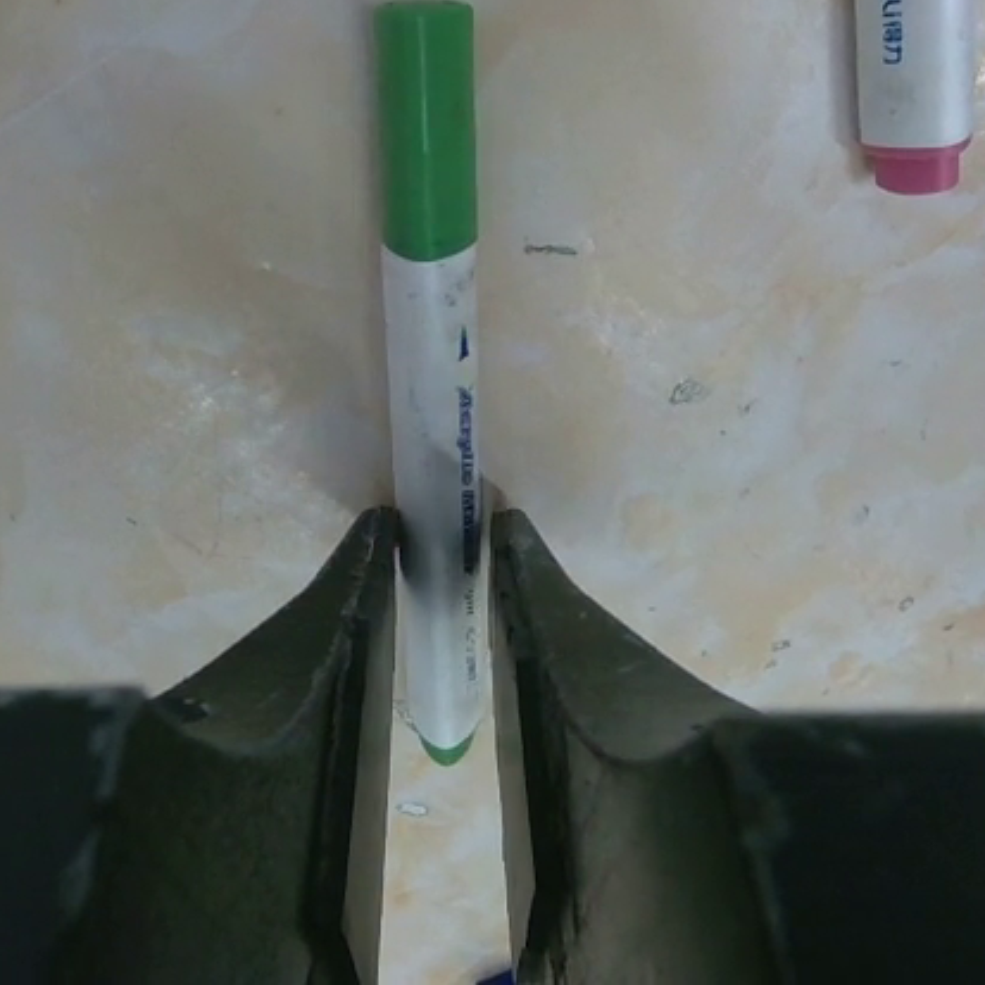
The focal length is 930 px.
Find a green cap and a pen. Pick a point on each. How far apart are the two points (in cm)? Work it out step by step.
Green cap: at (427, 134), depth ≈ 11.2 cm
Pen: at (422, 34), depth ≈ 10.7 cm
Gap in the image plane ≈ 1.0 cm
Depth gap = 11.2 − 10.7 = 0.5 cm
Distance = √(gap in the image plane² + depth gap²) = √(1.0² + 0.5²) = 1.1 cm
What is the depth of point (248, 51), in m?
0.12
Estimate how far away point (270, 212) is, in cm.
12.7
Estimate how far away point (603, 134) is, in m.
0.12
